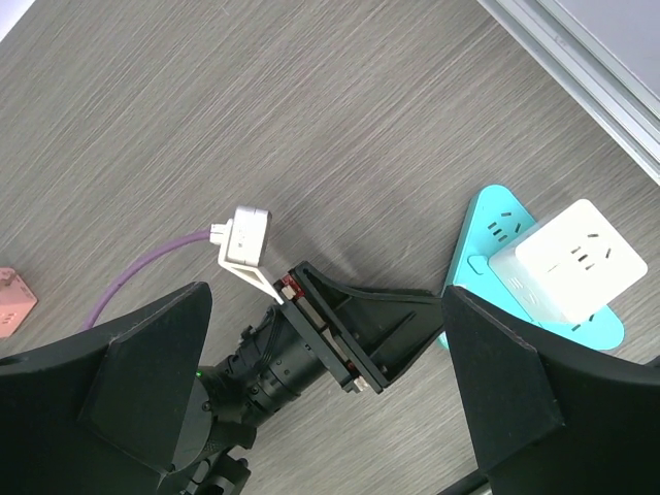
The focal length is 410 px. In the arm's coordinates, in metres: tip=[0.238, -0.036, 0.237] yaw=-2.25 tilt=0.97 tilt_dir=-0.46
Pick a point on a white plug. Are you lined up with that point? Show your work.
White plug: pixel (571, 263)
Where the gripper would land if lowered straight down: (401, 282)
Error right in the picture ~ 0.115 m
Error up in the picture ~ 0.015 m
Picture right, in the arm's axes = (cos(yaw), sin(yaw)) = (cos(-2.25), sin(-2.25)) = (-0.628, -0.778)
Picture up, in the arm's axes = (-sin(yaw), cos(yaw)) = (0.778, -0.628)
Move = error right * picture right + error up * picture up = 0.115 * (-0.628, -0.778) + 0.015 * (0.778, -0.628) = (-0.061, -0.099) m
Target = tip + move = (0.238, -0.036) + (-0.061, -0.099) = (0.177, -0.135) m
Distance to move = sqrt((-0.061)**2 + (-0.099)**2) = 0.116 m
Lined up (within 0.02 m)? 0.116 >= 0.02, so no
